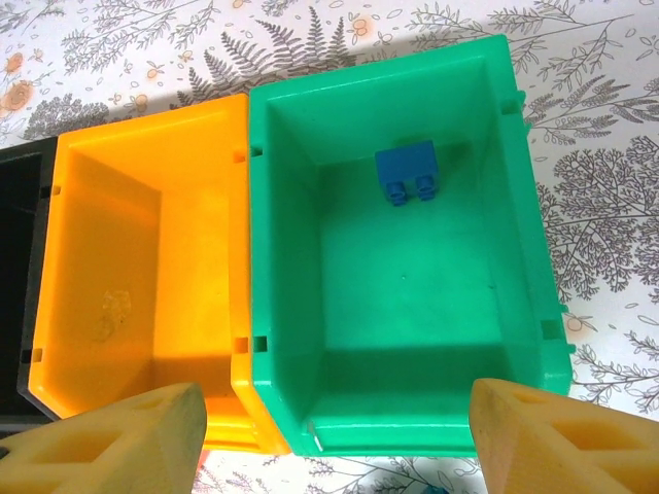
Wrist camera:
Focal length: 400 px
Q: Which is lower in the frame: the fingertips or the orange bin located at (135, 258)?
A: the fingertips
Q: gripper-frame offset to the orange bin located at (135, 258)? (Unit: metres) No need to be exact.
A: left by 0.13 m / down by 0.05 m / forward by 0.16 m
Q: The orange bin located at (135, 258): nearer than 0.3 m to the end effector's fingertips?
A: yes
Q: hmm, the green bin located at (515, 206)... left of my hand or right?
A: right
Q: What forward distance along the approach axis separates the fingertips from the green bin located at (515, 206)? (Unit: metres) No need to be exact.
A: about 0.08 m
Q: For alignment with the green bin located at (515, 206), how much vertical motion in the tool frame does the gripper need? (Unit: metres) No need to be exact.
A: up by 0.02 m
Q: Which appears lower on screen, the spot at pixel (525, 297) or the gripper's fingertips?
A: the gripper's fingertips
